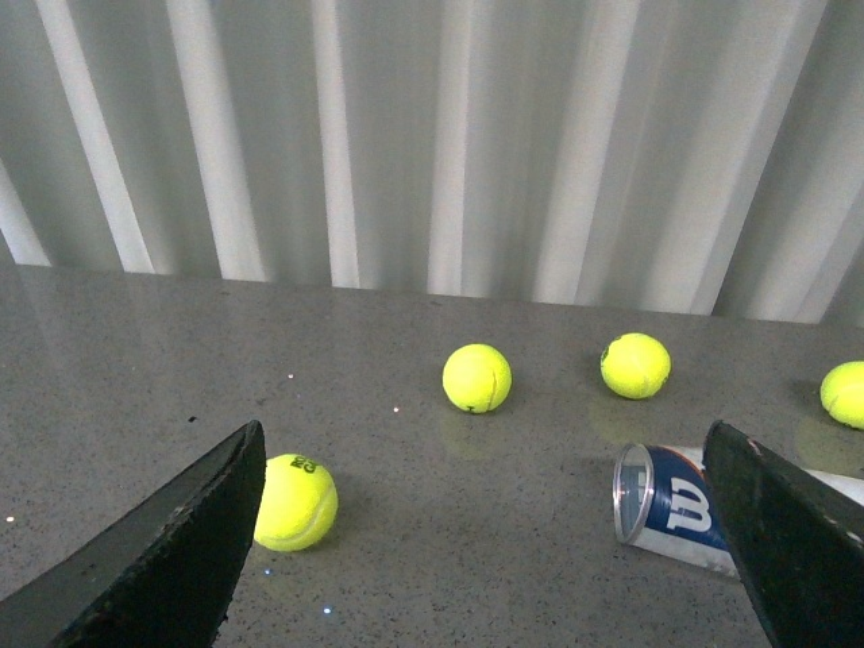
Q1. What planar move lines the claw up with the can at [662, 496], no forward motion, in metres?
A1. Right 0.151 m / down 0.214 m

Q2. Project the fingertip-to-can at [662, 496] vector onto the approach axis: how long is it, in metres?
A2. About 0.187 m

